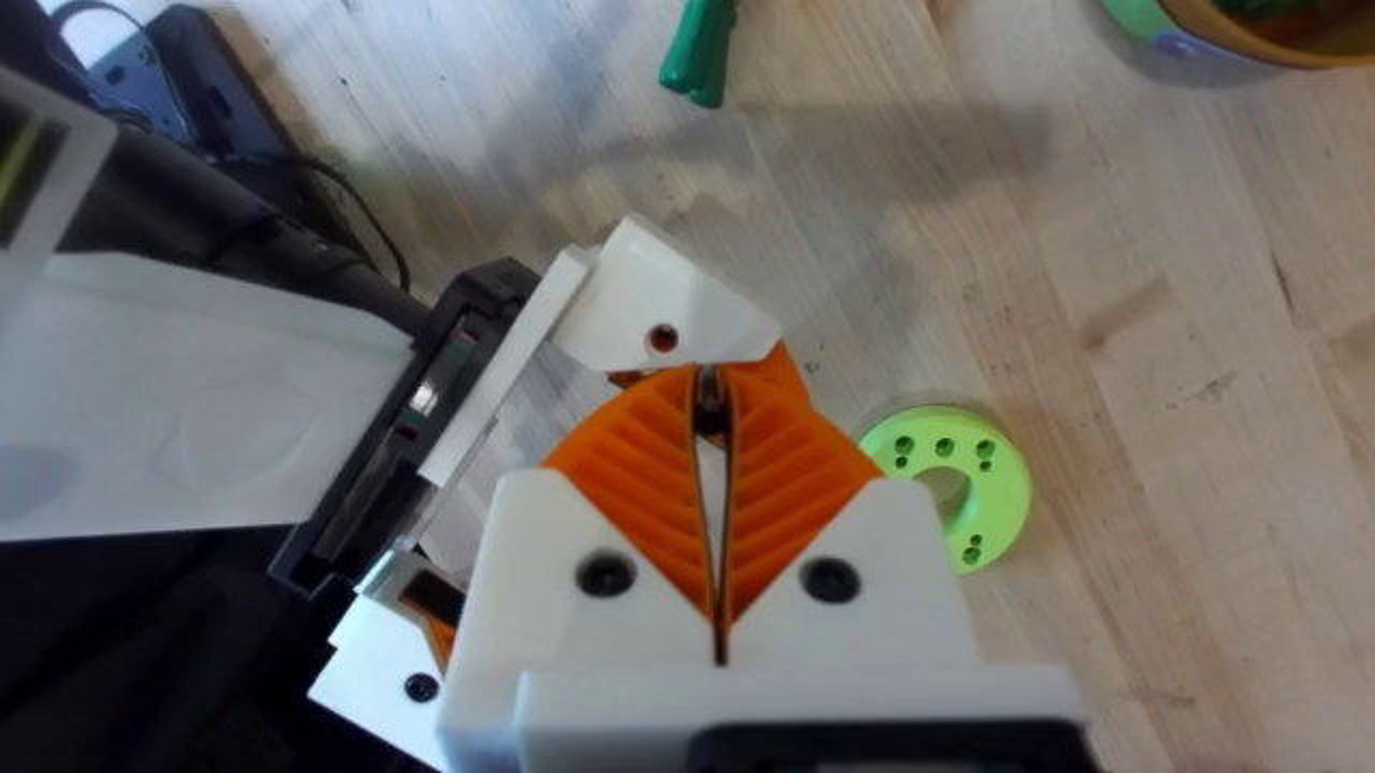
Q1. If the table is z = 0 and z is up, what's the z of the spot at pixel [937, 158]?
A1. It's 0.0 cm up.

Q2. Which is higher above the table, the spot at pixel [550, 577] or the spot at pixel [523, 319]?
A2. It's the spot at pixel [550, 577].

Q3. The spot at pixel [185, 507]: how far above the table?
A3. It's 23.5 cm up.

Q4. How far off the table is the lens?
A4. It's 38.4 cm up.

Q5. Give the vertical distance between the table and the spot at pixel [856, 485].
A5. It's 27.9 cm up.

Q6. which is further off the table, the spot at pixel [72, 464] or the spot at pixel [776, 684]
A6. The spot at pixel [776, 684] is higher.

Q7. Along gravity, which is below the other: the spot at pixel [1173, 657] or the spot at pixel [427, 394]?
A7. It's the spot at pixel [1173, 657].

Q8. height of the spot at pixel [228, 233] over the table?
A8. Its height is 18.1 cm.

